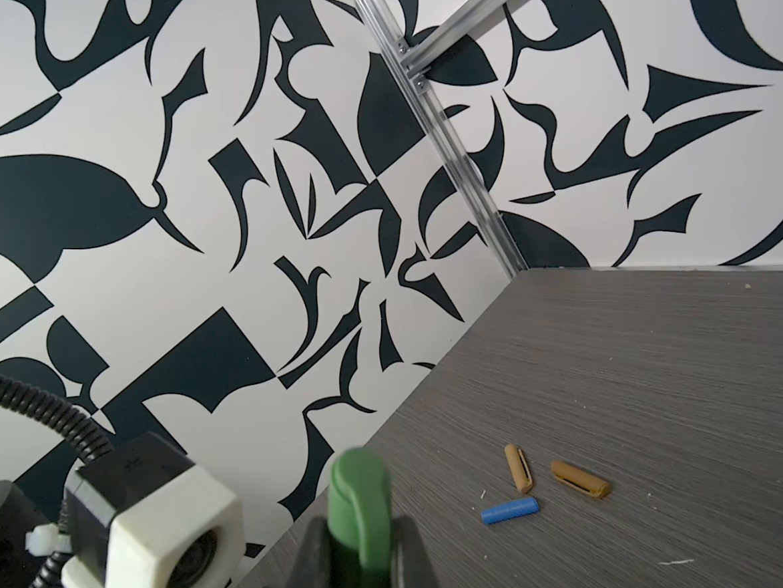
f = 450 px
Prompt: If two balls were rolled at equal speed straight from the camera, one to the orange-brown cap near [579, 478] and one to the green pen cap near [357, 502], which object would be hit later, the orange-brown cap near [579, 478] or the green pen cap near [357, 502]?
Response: The orange-brown cap.

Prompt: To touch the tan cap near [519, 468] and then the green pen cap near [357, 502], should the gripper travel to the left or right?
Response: Left.

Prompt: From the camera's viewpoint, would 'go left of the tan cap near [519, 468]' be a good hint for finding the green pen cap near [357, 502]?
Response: Yes.

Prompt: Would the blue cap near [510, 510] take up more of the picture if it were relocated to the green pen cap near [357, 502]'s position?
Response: Yes.

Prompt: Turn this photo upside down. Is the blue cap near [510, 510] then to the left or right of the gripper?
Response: Left.

